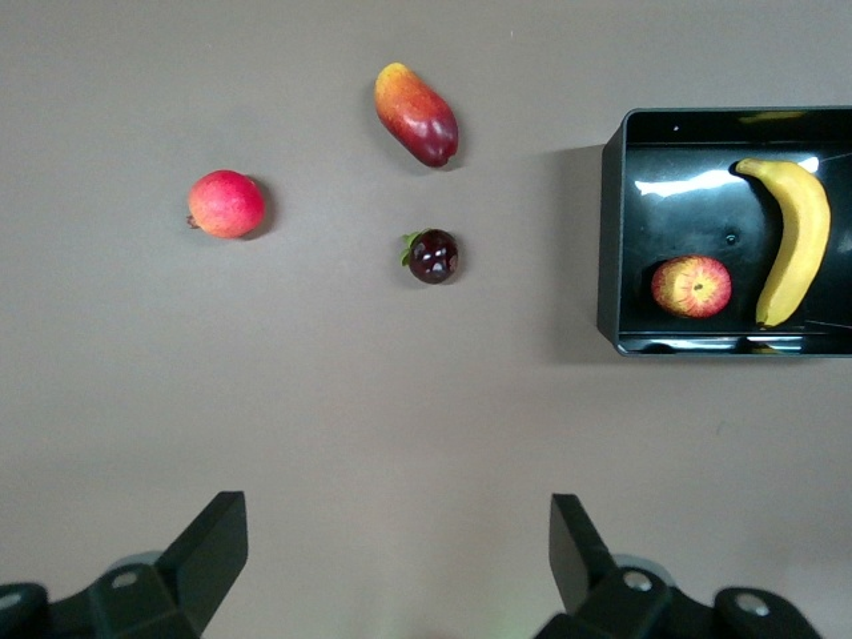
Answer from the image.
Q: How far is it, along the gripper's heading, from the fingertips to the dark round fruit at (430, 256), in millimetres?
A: Still 414 mm.
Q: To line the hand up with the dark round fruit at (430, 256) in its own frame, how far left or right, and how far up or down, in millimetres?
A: The gripper should go 10 mm to the right and 102 mm up.
